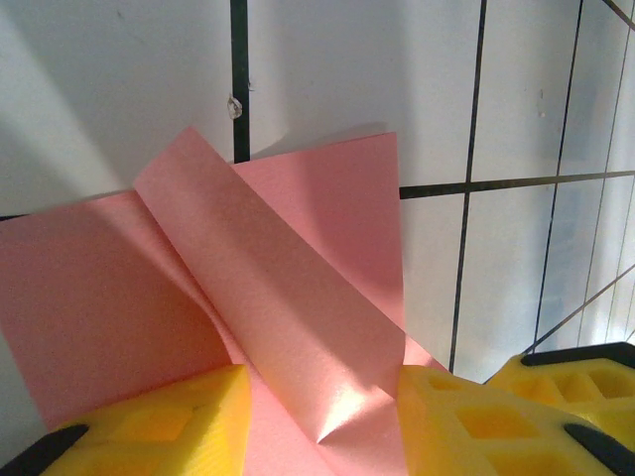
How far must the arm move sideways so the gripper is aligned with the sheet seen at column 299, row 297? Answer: left by 0.5 centimetres
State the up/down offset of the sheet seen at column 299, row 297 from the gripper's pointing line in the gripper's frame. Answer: up by 2.2 centimetres
